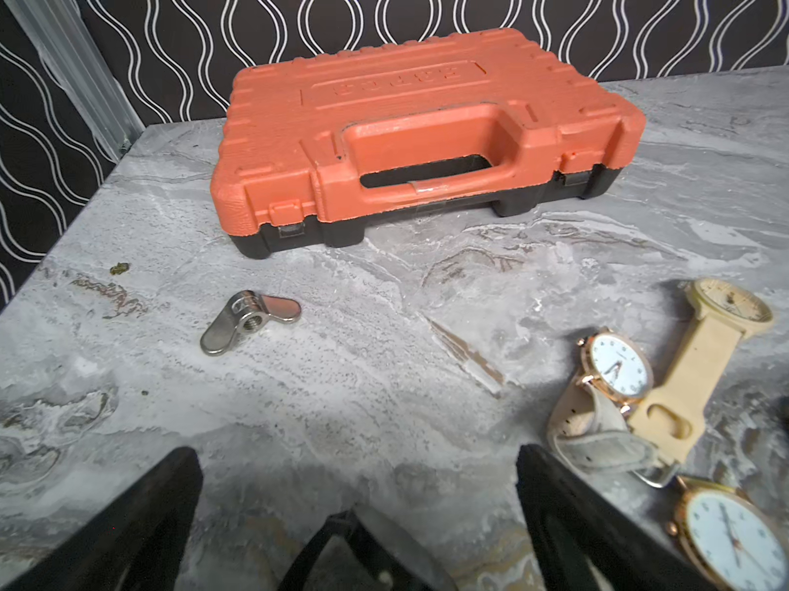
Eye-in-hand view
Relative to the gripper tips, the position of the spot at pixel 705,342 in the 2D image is higher.
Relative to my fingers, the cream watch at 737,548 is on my right.
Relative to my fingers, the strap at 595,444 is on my right.
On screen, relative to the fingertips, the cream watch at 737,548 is lower.
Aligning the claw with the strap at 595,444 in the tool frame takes 8.9 cm to the right and 2.0 cm down.
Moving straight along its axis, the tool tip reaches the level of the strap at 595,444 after 2.2 cm.
